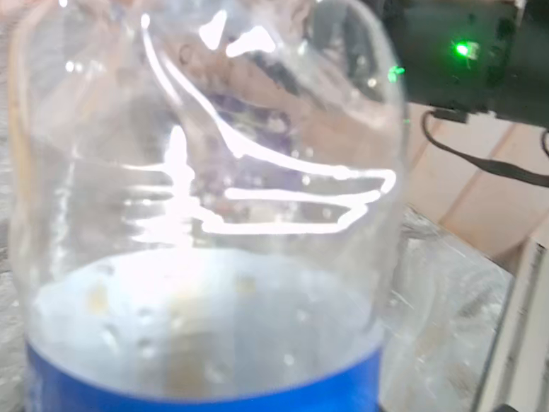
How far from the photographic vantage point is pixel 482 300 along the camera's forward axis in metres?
0.532

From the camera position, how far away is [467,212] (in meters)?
0.638

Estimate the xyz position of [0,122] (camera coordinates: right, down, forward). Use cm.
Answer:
(-31.0, -8.6, 48.9)

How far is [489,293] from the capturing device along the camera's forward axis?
0.541 m

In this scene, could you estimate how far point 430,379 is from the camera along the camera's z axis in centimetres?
45.5

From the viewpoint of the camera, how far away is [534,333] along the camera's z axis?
1.725 ft

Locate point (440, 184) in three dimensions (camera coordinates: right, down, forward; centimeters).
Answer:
(19.9, -2.9, 63.6)

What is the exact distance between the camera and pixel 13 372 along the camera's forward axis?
344 mm

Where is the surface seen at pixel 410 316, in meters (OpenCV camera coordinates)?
(0.122, 0.094, 0.493)

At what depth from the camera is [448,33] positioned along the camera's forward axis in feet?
0.807

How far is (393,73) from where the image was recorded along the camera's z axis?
0.253m

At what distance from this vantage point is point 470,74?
9.75 inches
